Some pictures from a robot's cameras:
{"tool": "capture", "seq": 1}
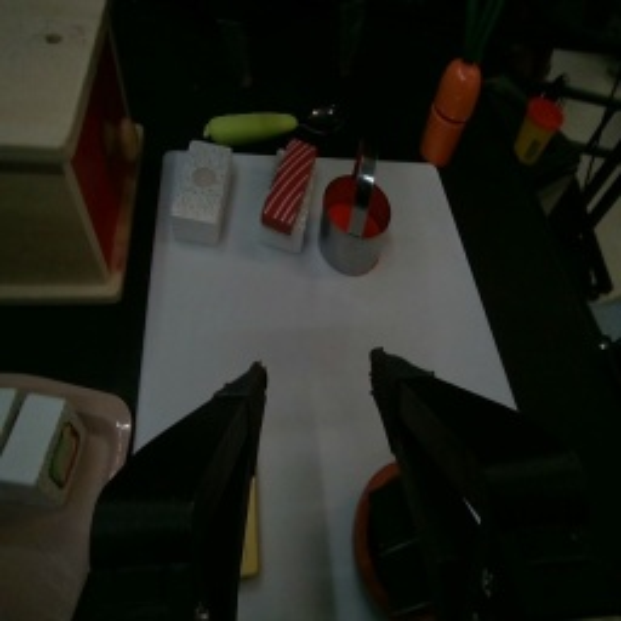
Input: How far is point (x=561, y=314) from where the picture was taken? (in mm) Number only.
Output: 349
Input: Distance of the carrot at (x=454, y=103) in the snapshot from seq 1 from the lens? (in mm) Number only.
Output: 371
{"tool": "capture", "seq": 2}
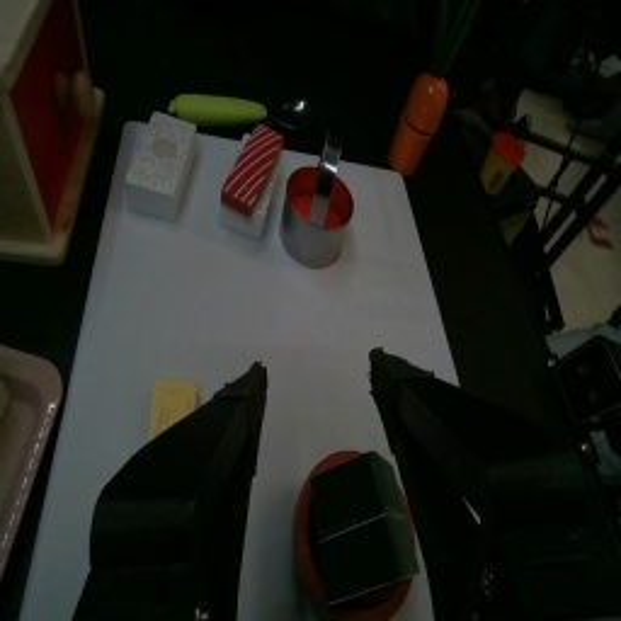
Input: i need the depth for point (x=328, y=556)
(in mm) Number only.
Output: 173
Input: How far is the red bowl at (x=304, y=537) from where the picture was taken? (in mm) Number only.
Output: 192
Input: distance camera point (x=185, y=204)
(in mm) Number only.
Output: 318
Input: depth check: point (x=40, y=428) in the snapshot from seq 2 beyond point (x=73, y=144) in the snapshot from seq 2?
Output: Nope.
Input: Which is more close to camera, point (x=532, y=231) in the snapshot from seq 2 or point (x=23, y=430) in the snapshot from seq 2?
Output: point (x=23, y=430) in the snapshot from seq 2
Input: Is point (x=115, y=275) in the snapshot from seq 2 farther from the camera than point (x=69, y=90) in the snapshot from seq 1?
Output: Yep.
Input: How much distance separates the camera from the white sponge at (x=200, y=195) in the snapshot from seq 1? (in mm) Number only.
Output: 309
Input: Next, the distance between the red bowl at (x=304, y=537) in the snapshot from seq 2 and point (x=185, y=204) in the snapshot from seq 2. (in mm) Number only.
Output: 223
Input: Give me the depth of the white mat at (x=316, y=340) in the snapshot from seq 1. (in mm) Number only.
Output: 296
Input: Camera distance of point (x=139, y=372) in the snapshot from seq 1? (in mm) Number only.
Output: 263
